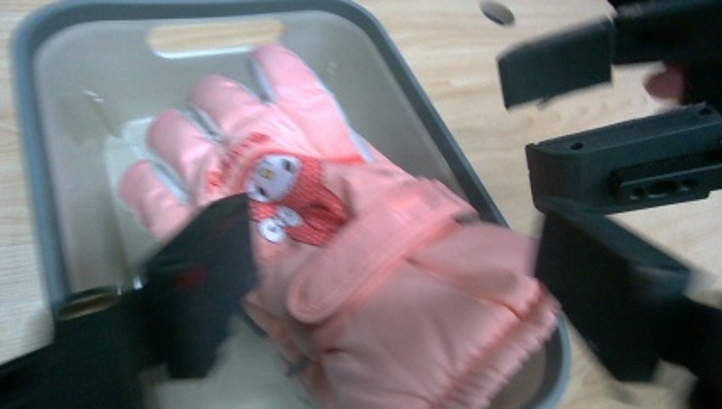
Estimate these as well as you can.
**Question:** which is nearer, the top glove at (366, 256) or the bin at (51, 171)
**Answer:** the top glove

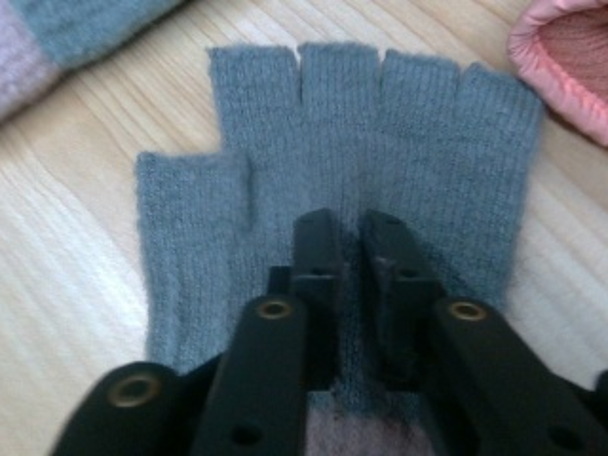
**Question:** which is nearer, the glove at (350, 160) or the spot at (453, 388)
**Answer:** the spot at (453, 388)

